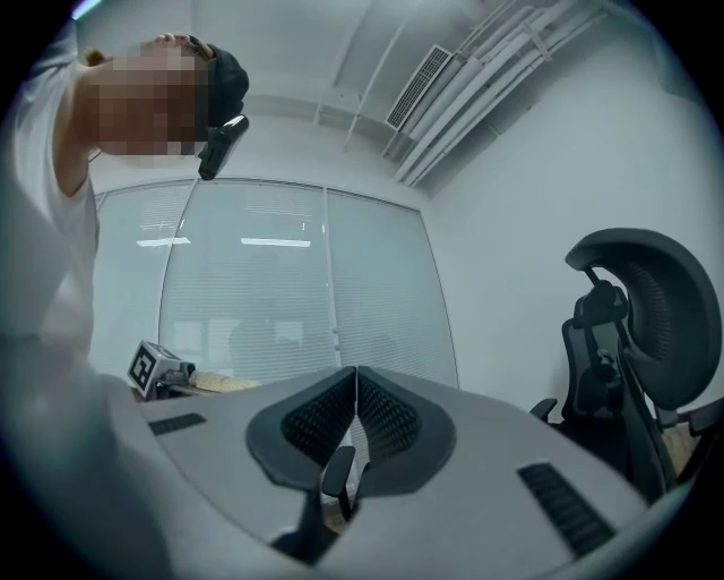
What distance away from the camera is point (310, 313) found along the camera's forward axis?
1.041 metres

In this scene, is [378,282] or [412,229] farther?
[412,229]

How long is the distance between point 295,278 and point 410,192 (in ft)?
5.507

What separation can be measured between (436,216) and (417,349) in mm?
1511

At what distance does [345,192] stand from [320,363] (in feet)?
4.657

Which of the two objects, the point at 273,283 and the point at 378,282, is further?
the point at 378,282

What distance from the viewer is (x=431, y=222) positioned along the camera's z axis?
183.2 centimetres

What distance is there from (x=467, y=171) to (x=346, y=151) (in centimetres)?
136.4

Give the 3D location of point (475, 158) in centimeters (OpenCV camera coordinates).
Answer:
(120.8, -136.0, 135.3)

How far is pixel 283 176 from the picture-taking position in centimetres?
125.6

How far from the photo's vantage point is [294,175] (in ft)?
4.282

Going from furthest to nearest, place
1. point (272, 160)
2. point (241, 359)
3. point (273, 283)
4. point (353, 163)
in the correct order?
point (353, 163), point (272, 160), point (273, 283), point (241, 359)

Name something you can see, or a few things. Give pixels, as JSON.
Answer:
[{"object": "headrest", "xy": [632, 329]}]

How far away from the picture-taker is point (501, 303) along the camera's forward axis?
116.5 centimetres

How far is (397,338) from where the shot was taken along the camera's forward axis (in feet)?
4.039

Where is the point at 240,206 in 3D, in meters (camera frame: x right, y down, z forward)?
(-0.893, -0.591, 1.043)

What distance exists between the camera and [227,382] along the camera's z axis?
0.192m

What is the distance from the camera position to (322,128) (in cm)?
165.8
